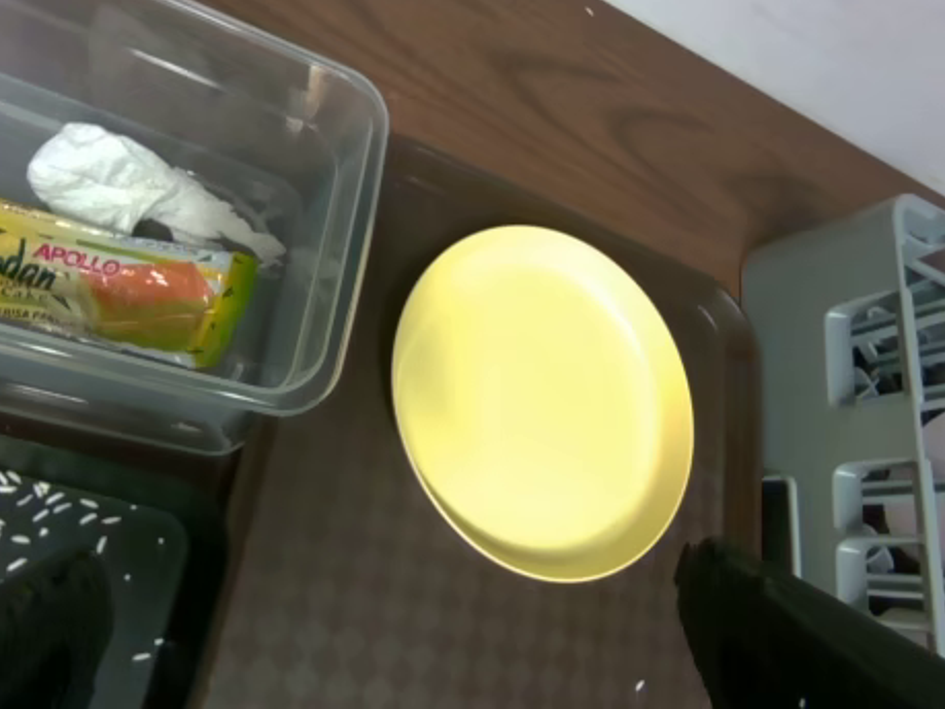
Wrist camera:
if the hand moves 20 inches straight ahead, does it still fall short of the yellow-green plate near 544,402
Write 1 for yes and 0 for no. 0
how far do the fingers have to go forward to get to the black tray near 163,571 5.1 inches
do i go right to grab the yellow-green plate near 544,402? Write 1 for yes and 0 for no. 1
How far do I need to slide sideways to line up with the black tray near 163,571? Left: 3.7 inches
